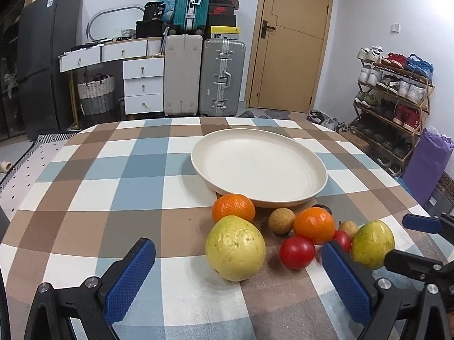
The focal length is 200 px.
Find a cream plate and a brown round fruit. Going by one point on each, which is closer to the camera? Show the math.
Cream plate: at (260, 167), depth: about 32.2 cm
Brown round fruit: at (280, 220), depth: about 21.0 cm
Comparison: 21.0 < 32.2
Closer: brown round fruit
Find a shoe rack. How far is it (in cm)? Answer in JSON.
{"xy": [393, 88], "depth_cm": 110.4}
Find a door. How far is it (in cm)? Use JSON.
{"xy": [289, 44], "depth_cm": 192.5}
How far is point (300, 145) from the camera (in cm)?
35.2
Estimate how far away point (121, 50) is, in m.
1.19
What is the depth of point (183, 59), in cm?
137.4
